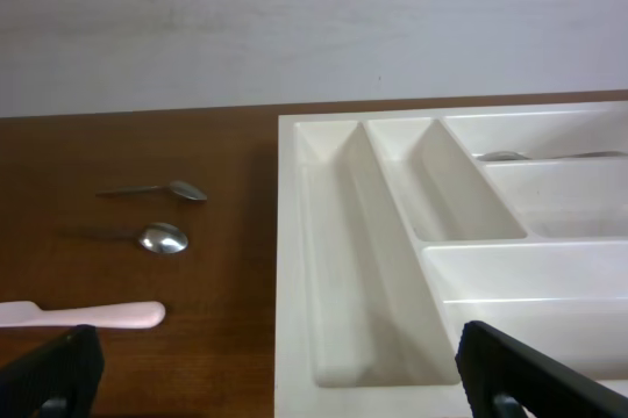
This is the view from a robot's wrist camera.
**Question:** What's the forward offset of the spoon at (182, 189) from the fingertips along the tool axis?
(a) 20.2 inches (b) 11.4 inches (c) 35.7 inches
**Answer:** b

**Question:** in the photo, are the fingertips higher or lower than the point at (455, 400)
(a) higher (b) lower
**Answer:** a

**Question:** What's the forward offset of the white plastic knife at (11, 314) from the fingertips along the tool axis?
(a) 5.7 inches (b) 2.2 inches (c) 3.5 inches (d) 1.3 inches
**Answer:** a

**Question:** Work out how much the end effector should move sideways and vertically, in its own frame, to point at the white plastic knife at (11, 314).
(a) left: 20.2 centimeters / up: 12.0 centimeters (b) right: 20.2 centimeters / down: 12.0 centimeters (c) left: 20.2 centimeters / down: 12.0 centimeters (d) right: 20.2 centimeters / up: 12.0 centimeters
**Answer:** c

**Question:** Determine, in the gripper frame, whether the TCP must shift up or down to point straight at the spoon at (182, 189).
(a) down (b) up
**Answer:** a

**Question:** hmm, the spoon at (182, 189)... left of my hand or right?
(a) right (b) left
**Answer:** b

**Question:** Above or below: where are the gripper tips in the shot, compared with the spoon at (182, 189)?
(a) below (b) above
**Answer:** a

